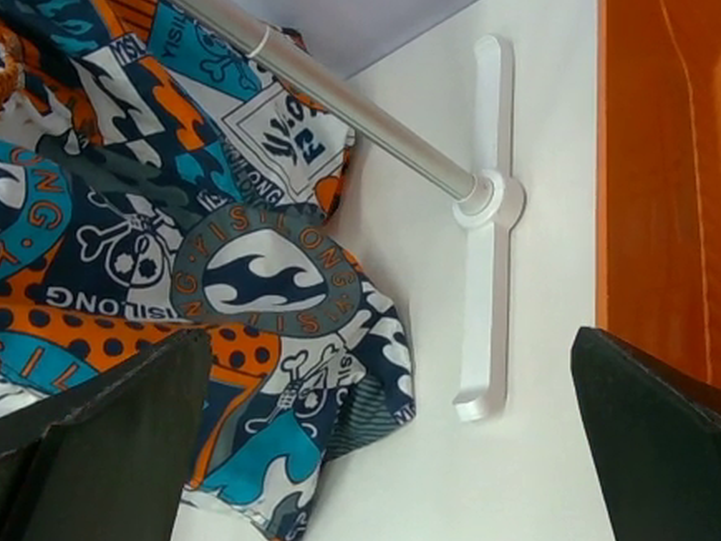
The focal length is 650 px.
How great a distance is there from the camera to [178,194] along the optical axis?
1.746 ft

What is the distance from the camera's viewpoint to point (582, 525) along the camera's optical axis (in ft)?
1.330

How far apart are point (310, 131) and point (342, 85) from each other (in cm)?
23.2

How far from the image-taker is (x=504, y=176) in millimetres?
534

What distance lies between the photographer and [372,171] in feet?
2.338

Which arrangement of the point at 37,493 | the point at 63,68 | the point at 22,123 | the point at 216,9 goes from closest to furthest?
the point at 37,493 < the point at 216,9 < the point at 22,123 < the point at 63,68

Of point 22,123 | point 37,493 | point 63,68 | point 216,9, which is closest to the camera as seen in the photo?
point 37,493

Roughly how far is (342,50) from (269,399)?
505 millimetres

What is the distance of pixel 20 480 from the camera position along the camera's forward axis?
7.8 centimetres

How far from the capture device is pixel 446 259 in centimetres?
58.1

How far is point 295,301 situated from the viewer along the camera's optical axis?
528 mm

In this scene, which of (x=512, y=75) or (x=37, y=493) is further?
(x=512, y=75)

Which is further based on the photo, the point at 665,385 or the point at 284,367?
the point at 284,367

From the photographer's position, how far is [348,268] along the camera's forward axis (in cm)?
56.3

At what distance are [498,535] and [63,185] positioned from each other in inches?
14.78

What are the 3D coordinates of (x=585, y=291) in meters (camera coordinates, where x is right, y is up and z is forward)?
(0.165, -0.015, 0.467)

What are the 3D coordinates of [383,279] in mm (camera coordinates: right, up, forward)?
(23, -9, 630)

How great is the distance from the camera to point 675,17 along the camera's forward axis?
38.8 centimetres

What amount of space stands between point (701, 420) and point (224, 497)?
46.2 cm

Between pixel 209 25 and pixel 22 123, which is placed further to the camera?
pixel 22 123

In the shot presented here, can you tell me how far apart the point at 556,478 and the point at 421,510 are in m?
0.116

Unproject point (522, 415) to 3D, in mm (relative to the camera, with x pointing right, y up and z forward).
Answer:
(118, -105, 465)

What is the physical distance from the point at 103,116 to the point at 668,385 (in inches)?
19.69
